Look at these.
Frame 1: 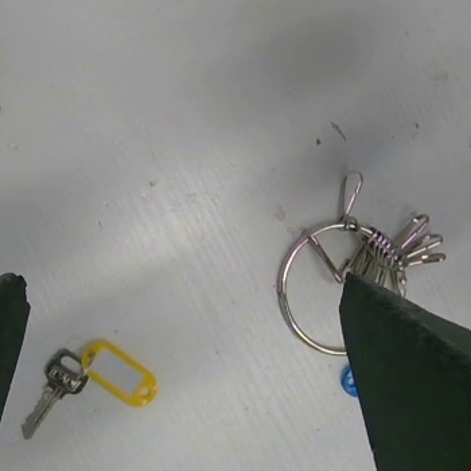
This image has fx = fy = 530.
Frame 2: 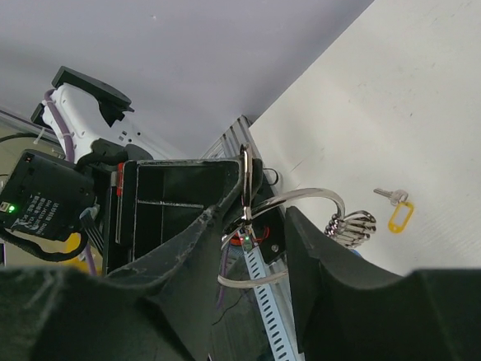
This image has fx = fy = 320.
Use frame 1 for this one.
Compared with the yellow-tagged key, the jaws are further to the right in the image.
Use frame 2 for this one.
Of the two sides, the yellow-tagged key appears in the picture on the right.
